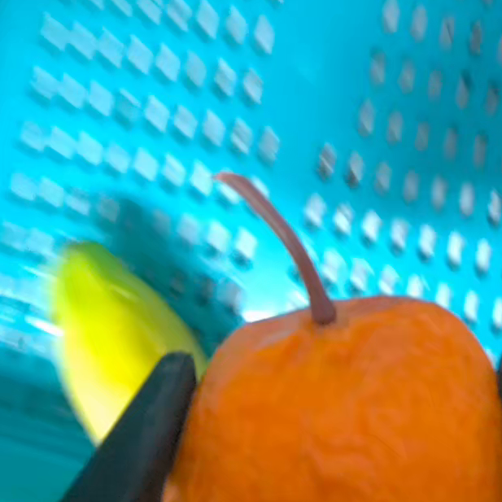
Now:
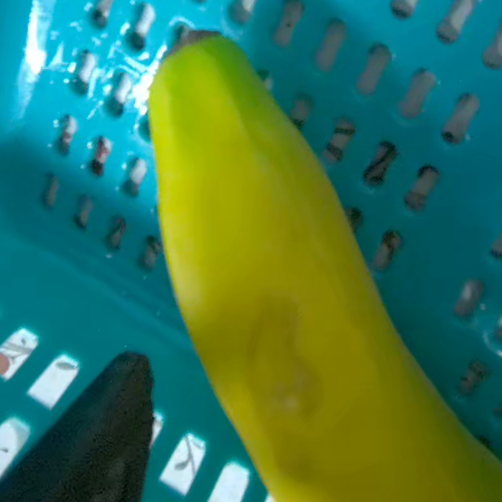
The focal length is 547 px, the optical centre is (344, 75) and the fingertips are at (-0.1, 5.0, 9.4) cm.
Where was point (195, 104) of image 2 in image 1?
[80, 282]
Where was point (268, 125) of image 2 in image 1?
[127, 285]
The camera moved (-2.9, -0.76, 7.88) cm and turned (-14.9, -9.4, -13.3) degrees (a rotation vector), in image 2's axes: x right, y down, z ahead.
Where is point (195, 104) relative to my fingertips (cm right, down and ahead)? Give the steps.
Same point in image 1: (80, 282)
Lens distortion: small, but non-square pixels can throw off triangulation
Estimated depth ≈ 8.6 cm
Right of the camera = (x − centre x) × depth / focal length = (195 − 344) × 8.6 / 547 = -2.3 cm
Down from the camera = (y − centre y) × depth / focal length = (104 − 75) × 8.6 / 547 = 0.5 cm
Offset = (right, down, depth) − fingertips = (-2.3, 0.5, 8.6) − (-0.1, 5.0, 9.4) = (-2.2, -4.5, -0.8) cm
Between the fingers? no
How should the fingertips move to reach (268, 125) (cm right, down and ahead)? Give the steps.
Same point in image 1: (127, 285)
Lens distortion: small
With the camera's turn undone = (127, 285) rotated by (14.9, 9.4, 13.3) degrees = (211, 89)
Shift in x = 211 − 268 = -57 px
Pixels from centre = 211 − 344 = -133 px
Depth = (focal length × move right − pixels from centre × move ahead) / shift = (547 × (-2.9) − (-133) × 7.88) / (-57) = (-1586.3 − (-1048.04)) / (-57) = -538.26 / (-57) = 9.4 cm
Right of the camera = (x − centre x) × depth / focal length = (268 − 344) × 9.4 / 547 = -1.3 cm
Down from the camera = (y − centre y) × depth / focal length = (125 − 75) × 9.4 / 547 = 0.9 cm
Offset = (right, down, depth) − fingertips = (-1.3, 0.9, 9.4) − (-0.1, 5.0, 9.4) = (-1.2, -4.1, 0.0) cm
Between the fingers? no
